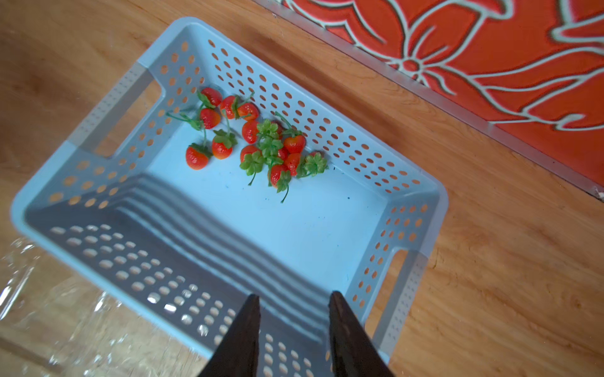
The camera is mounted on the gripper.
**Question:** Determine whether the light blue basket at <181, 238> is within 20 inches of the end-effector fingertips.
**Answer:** Yes

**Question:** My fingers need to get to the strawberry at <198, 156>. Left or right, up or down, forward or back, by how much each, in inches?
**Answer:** Left: 4.6 inches, then up: 0.2 inches, then forward: 6.8 inches

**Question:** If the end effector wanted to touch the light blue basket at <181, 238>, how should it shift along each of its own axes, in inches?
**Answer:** Left: 5.2 inches, then down: 2.8 inches, then forward: 4.9 inches

